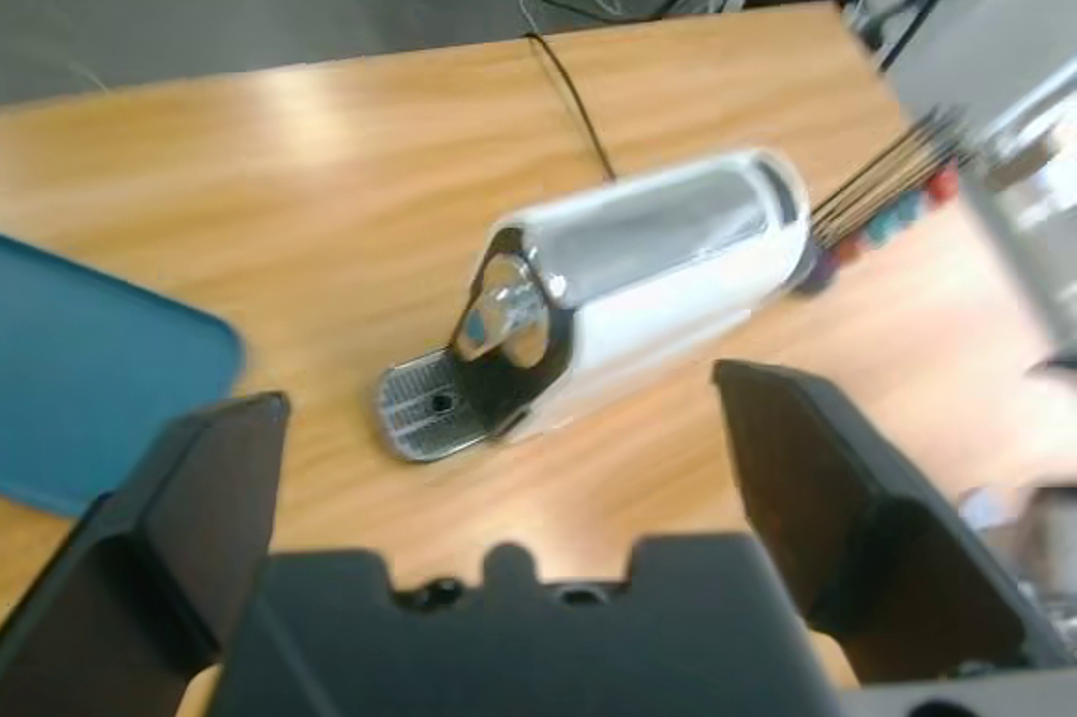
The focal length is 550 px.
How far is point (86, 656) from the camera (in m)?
0.068
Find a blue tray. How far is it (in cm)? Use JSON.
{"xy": [38, 380], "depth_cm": 38.1}
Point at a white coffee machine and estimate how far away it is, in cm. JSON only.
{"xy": [651, 280], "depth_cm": 29.9}
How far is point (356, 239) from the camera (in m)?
0.491
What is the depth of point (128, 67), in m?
1.284
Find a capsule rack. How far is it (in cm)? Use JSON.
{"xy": [885, 195], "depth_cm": 55.2}
